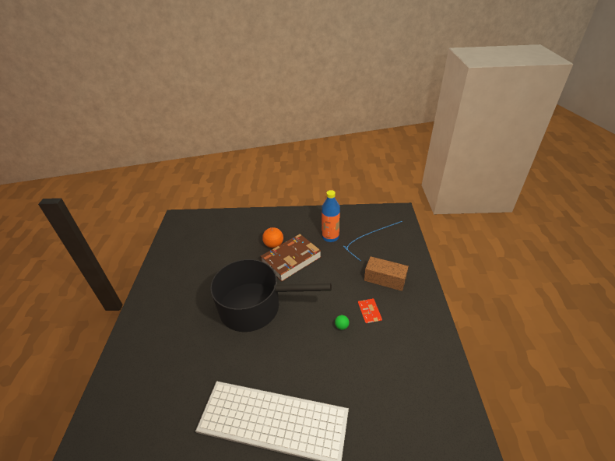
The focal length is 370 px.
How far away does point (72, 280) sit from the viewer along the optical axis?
2.458m

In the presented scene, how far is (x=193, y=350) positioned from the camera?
1091 mm

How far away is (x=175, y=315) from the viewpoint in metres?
1.189

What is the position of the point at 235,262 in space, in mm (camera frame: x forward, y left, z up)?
(1201, 232, -105)

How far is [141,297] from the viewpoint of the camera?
4.098 ft

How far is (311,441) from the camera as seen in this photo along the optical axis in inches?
34.57

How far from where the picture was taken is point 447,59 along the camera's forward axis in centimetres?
247.7

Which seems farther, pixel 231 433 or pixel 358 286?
pixel 358 286

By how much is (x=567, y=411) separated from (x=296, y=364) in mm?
1487

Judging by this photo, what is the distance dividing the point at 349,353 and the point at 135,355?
0.620 meters

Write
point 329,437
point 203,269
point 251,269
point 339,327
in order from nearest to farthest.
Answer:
point 329,437 < point 339,327 < point 251,269 < point 203,269

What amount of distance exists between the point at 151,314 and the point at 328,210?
681 mm

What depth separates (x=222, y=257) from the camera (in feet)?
4.535

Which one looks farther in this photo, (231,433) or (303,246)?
(303,246)

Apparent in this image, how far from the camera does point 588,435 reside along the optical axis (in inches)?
64.75

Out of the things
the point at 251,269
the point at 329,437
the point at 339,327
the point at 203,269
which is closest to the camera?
the point at 329,437

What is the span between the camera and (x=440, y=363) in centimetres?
103.5

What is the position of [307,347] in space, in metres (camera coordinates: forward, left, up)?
(1.086, -0.001, -0.343)

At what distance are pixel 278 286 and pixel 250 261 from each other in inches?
5.93

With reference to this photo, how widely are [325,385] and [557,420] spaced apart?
4.502 feet

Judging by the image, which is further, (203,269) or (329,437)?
(203,269)

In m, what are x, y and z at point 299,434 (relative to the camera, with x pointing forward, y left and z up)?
(0.891, 0.020, -0.490)

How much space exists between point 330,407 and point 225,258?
0.661 m
